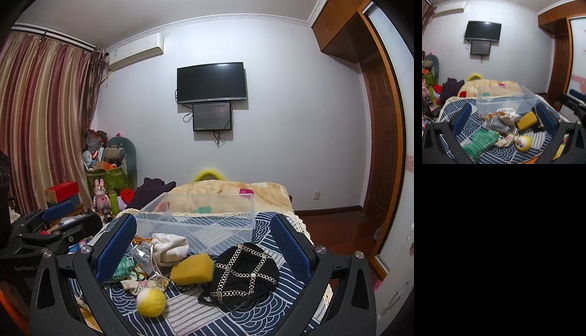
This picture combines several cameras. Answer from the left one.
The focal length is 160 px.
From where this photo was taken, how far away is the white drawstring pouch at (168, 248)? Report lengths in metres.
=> Around 0.229 metres
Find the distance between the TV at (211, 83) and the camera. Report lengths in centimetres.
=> Around 144.7 centimetres
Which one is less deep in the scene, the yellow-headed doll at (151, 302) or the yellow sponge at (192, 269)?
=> The yellow-headed doll
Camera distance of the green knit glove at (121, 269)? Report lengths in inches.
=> Around 8.2 inches
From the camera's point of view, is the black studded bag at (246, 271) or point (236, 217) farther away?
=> Point (236, 217)
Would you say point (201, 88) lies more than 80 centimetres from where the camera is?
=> Yes
